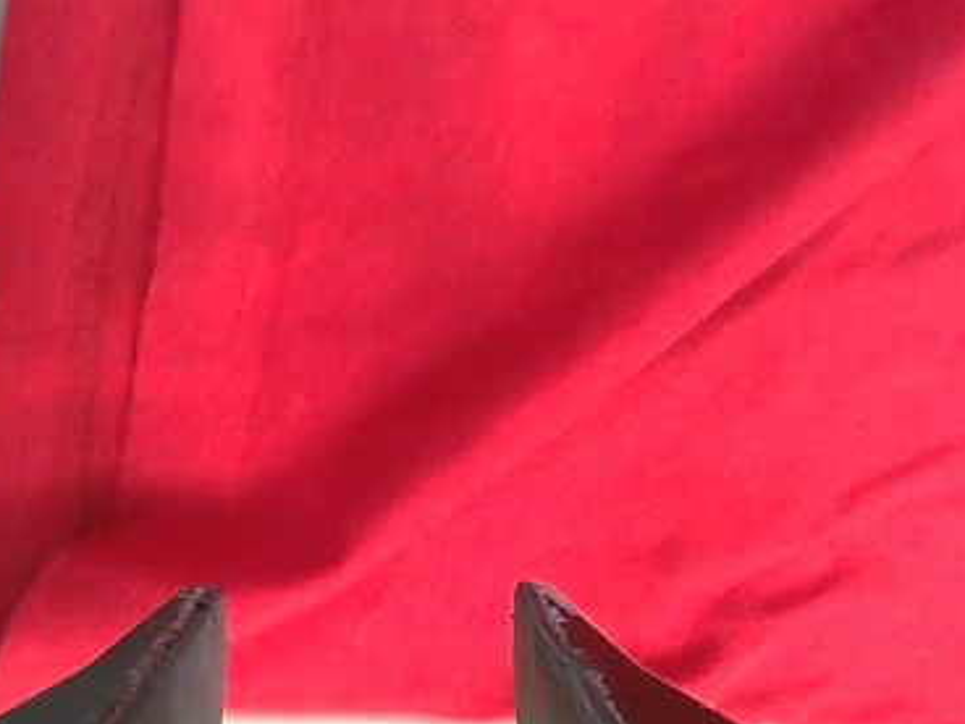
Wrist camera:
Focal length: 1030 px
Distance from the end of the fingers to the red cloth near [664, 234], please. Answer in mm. 99
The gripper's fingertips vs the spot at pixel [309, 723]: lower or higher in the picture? higher
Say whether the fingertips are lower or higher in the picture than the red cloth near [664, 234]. lower
